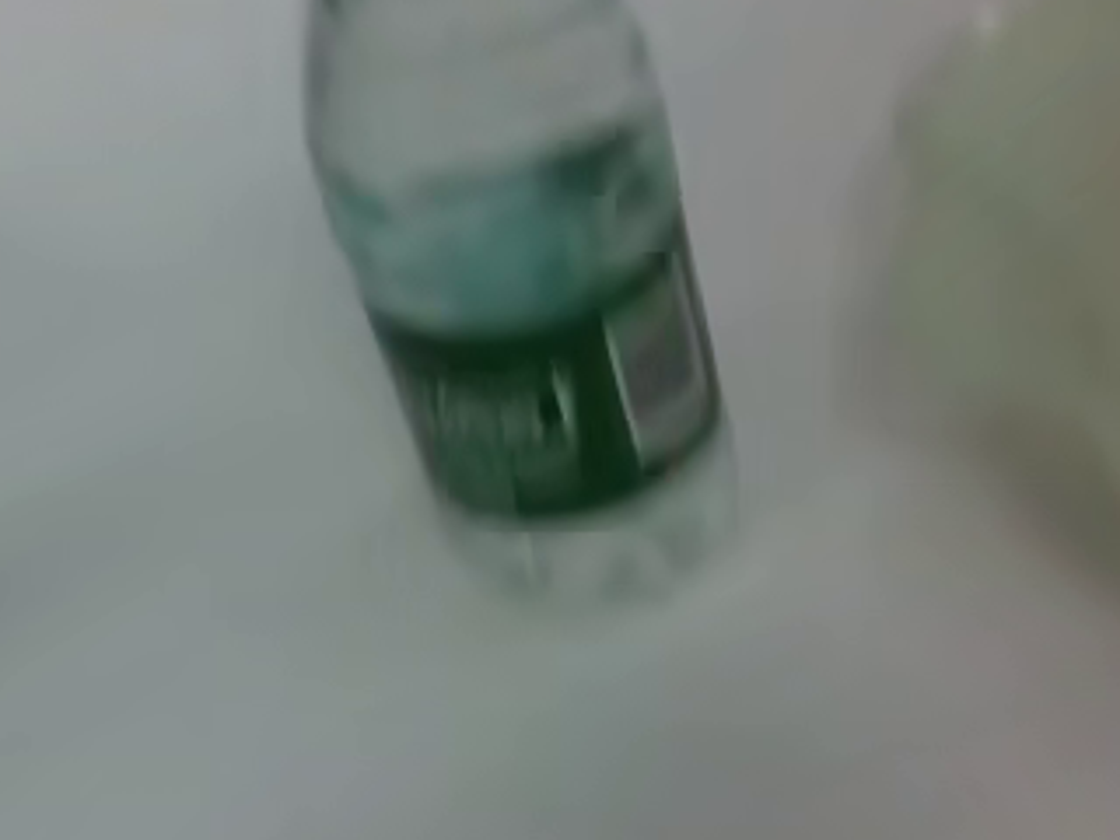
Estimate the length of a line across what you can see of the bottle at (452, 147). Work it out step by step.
Physical size: about 5.8 cm
Endpoints: (317, 174), (663, 105)
Size in the image = sqrt((663 - 317)^2 + (174 - 105)^2) = 353 px
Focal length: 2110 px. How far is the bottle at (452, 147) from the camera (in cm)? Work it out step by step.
Depth = focal length * physical size / size in the image = 2110 * 5.8 / 353 = 34.7 cm
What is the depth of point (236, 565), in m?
0.442
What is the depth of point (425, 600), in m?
0.421
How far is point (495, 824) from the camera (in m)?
0.380
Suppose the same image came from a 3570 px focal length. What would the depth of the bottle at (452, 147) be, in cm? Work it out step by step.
Depth = focal length * physical size / size in the image = 3570 * 5.8 / 353 = 58.7 cm
